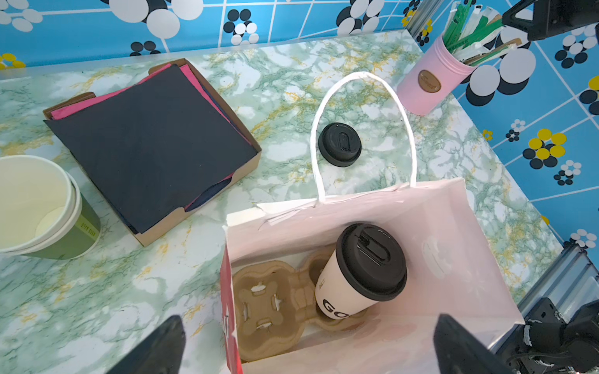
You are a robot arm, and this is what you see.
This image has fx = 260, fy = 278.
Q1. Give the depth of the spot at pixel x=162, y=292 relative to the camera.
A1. 31.4 centimeters

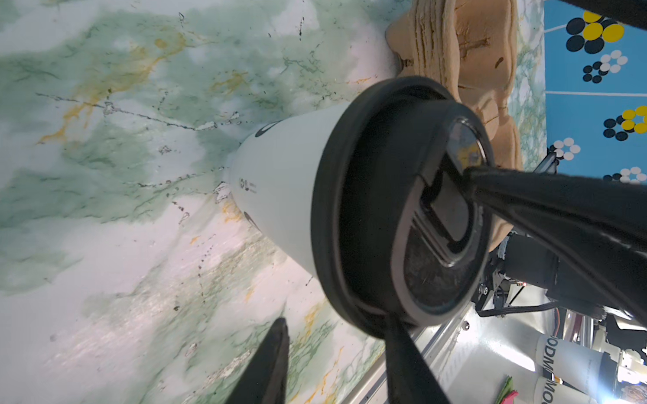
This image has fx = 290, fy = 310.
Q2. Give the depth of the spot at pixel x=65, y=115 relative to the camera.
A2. 12.4 centimeters

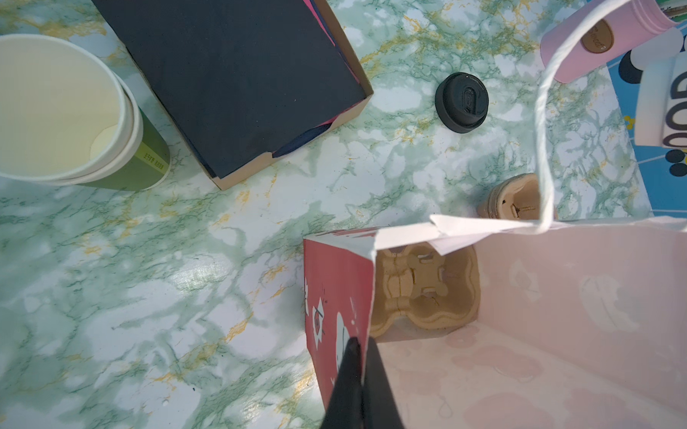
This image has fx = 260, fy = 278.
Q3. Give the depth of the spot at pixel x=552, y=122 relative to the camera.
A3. 47.8 centimeters

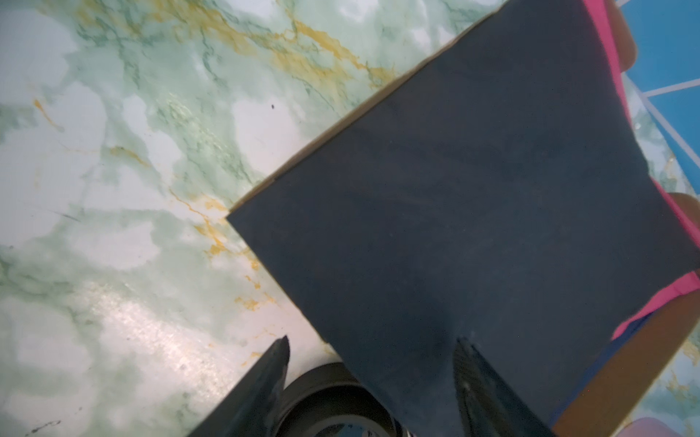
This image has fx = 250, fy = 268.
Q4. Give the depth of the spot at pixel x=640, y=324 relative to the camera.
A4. 16.8 centimeters

